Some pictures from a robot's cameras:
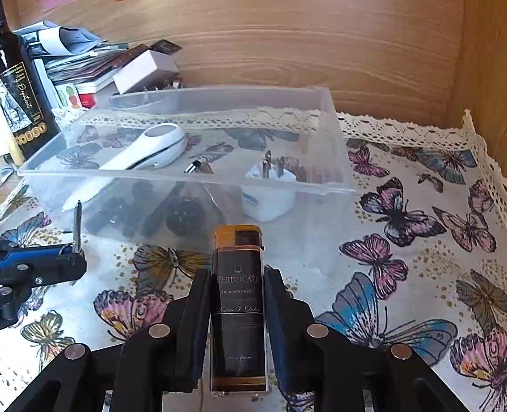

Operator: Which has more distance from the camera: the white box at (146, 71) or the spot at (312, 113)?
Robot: That would be the white box at (146, 71).
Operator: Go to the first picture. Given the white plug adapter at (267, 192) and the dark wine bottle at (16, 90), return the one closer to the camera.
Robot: The white plug adapter is nearer.
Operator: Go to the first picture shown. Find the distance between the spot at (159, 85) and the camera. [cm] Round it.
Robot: Around 36 centimetres.
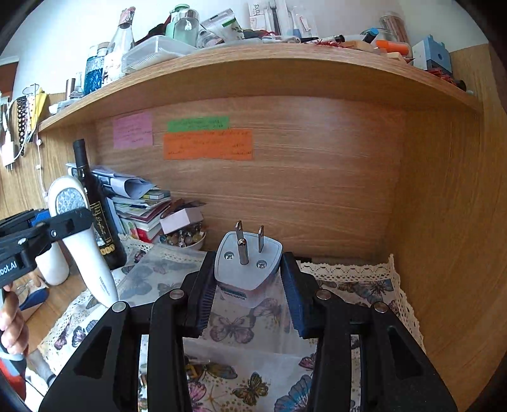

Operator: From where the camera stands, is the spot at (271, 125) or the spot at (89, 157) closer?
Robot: Pretty sure it's the spot at (271, 125).
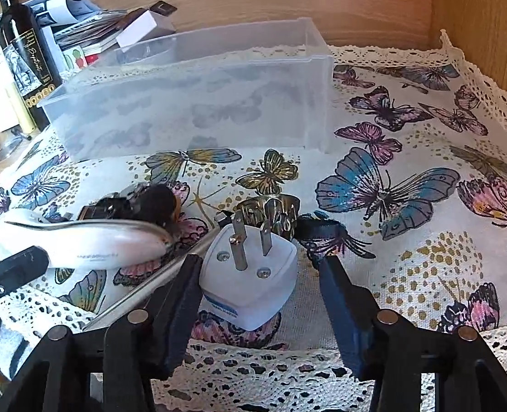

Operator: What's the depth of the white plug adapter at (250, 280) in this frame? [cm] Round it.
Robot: The depth is 10 centimetres.
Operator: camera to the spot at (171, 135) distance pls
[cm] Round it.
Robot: Around 21 centimetres.
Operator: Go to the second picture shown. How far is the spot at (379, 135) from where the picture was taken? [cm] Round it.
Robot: Roughly 29 centimetres.
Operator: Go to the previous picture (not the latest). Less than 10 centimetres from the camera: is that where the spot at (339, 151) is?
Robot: no
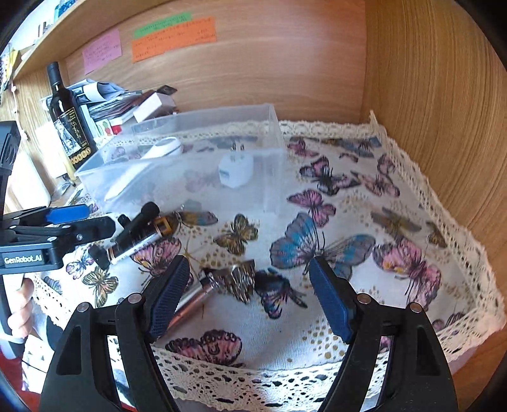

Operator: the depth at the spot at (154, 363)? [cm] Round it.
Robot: About 4 centimetres from the camera.
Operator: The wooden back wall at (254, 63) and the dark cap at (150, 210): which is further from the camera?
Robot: The wooden back wall.
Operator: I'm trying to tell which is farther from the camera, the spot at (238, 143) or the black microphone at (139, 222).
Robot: I think the spot at (238, 143).
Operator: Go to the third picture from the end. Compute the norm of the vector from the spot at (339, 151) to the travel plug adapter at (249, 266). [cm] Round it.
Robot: Best guess: 32 centimetres.
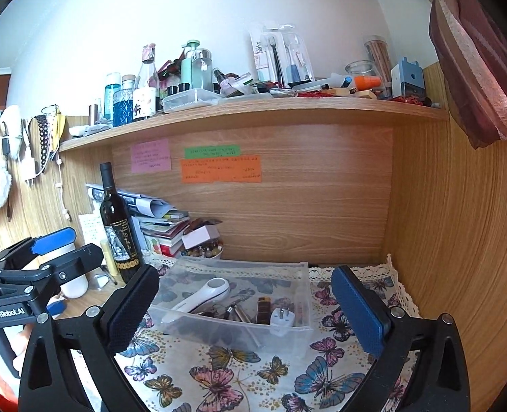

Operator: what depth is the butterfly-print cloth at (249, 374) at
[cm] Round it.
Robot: Roughly 22 centimetres.
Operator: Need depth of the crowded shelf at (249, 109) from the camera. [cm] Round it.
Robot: Its depth is about 23 centimetres.
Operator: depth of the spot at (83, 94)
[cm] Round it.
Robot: About 46 centimetres from the camera.
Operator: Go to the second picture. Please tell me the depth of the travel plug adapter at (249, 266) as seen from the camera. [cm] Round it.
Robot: It's roughly 10 centimetres from the lens.
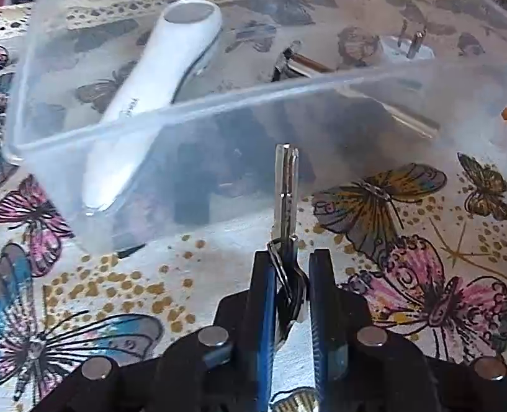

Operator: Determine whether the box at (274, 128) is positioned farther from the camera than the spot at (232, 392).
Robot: yes
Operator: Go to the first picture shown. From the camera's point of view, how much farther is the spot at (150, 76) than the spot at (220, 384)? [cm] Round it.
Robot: 24 centimetres more distance.
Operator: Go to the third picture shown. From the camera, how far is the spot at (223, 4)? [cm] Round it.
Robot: The spot at (223, 4) sits about 36 centimetres away.
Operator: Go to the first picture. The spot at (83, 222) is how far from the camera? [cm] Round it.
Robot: It's roughly 20 centimetres from the lens.
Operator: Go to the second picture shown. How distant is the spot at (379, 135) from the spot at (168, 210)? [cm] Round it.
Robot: Around 45 centimetres, point to point.
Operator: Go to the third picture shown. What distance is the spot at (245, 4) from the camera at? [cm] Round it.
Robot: 36 centimetres or so.
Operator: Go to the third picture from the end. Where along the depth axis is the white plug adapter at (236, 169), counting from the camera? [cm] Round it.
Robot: 17 centimetres or so.
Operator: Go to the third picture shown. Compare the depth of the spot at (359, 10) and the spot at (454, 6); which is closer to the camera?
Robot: The spot at (454, 6) is closer to the camera.
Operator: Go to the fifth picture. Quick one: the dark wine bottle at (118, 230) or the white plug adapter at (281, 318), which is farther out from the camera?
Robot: The dark wine bottle is deeper.
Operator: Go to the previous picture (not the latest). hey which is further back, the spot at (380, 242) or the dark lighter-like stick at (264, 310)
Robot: It would be the spot at (380, 242).
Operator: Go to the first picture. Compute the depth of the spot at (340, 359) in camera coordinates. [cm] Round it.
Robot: Roughly 7 centimetres from the viewpoint.
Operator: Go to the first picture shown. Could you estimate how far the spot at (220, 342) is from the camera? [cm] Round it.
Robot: Roughly 10 centimetres from the viewpoint.
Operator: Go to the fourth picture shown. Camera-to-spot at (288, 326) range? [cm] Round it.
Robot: Approximately 12 centimetres.
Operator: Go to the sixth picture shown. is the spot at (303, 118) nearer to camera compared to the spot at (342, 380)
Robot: no
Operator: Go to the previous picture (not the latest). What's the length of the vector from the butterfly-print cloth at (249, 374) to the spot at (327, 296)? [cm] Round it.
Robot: It's about 22 centimetres.
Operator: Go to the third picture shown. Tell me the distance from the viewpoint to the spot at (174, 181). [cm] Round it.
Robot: The spot at (174, 181) sits about 20 centimetres away.
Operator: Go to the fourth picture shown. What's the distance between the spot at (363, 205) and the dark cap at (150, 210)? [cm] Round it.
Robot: Approximately 23 centimetres.
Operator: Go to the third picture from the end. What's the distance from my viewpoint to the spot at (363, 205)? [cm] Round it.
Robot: Roughly 20 centimetres from the viewpoint.
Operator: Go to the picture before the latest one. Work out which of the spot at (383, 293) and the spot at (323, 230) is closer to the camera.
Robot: The spot at (383, 293), I think.
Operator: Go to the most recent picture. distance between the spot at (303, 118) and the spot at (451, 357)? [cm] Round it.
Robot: Close to 11 centimetres.
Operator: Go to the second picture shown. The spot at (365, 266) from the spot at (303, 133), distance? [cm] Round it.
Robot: Best guess: 29 centimetres.
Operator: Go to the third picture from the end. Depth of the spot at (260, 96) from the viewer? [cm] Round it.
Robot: Close to 37 centimetres.
